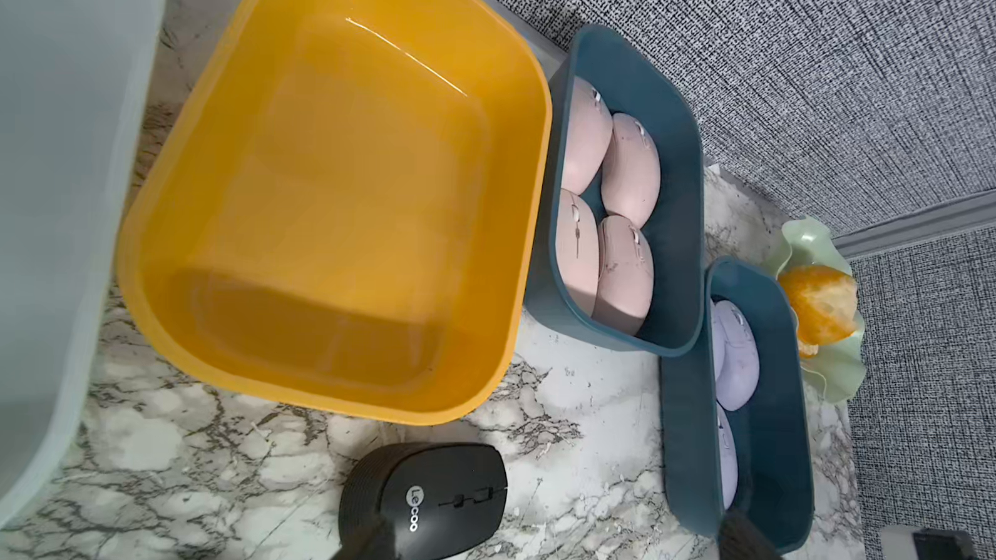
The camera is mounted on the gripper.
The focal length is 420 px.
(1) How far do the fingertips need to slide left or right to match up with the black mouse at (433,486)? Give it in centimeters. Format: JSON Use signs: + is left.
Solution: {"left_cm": 6}
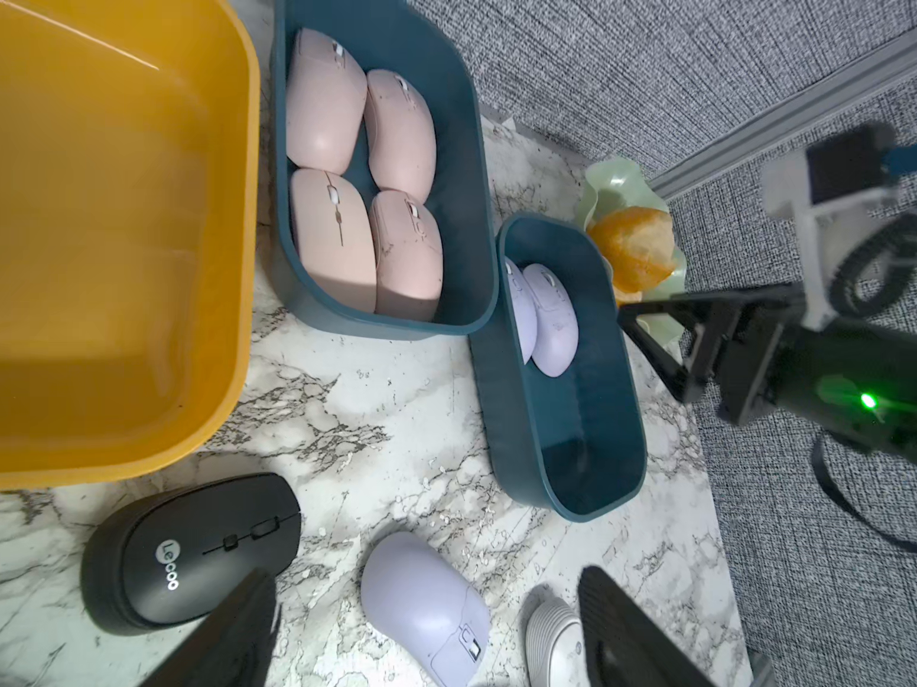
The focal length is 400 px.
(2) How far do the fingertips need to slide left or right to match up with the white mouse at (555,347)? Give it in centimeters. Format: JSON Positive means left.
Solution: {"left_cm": -13}
